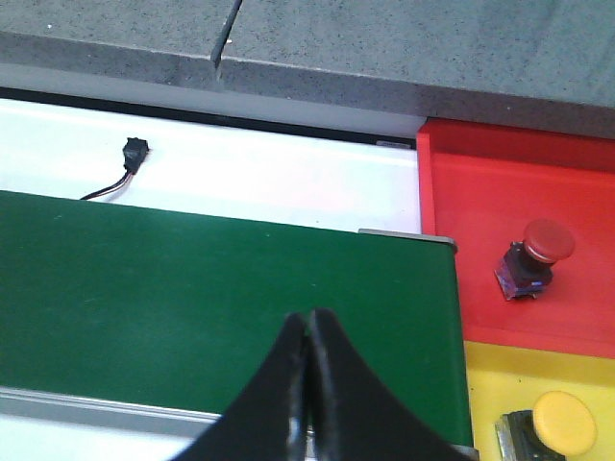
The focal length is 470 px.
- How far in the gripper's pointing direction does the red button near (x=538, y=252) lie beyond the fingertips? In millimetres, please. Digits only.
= 240
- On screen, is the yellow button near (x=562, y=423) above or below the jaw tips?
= below
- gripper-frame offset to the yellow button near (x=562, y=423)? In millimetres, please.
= right 152, down 145, forward 129
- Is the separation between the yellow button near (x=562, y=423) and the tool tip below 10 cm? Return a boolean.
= false
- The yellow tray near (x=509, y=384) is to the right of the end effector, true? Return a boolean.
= true
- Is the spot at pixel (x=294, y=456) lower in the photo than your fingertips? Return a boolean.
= true
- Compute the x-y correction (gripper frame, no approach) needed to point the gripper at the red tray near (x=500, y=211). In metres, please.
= right 0.194, down 0.092
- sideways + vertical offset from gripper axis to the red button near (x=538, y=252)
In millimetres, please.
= right 176, down 82
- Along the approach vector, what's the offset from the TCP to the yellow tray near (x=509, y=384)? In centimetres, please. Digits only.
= 21.2
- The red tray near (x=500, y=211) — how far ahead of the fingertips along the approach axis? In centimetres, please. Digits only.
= 36.2
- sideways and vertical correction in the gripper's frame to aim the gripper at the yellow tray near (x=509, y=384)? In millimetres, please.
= right 158, down 185
